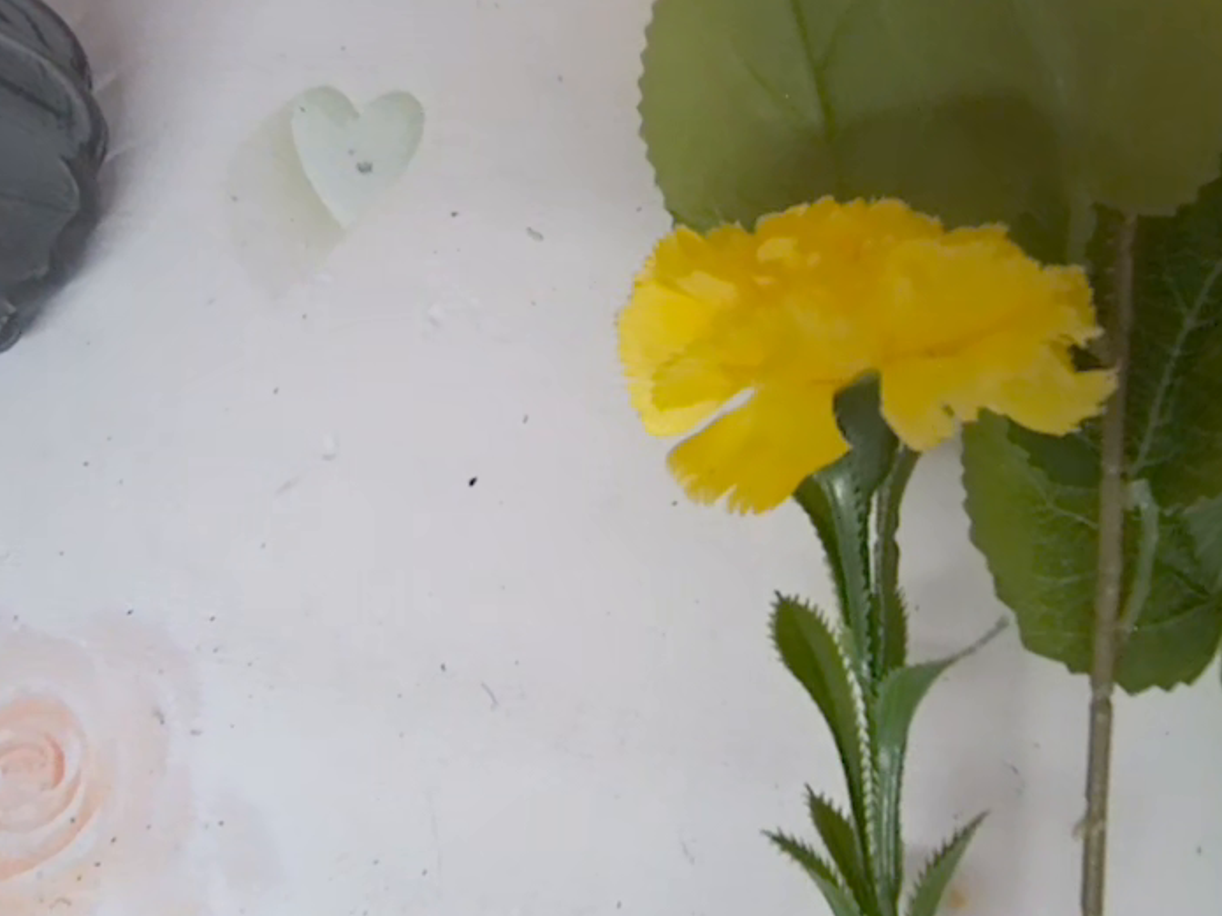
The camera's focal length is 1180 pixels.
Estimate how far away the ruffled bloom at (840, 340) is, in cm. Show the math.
True size: about 7.2 cm
Opposite edges: (633, 392), (1085, 279)
Size in the image = sqrt((1085 - 633)^2 + (392 - 279)^2) = 466 px
Depth = focal length * true size / size in the image = 1180 * 7.2 / 466 = 18.2 cm
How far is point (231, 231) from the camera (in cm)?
28.7
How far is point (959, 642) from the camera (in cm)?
25.0
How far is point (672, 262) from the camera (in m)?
0.188
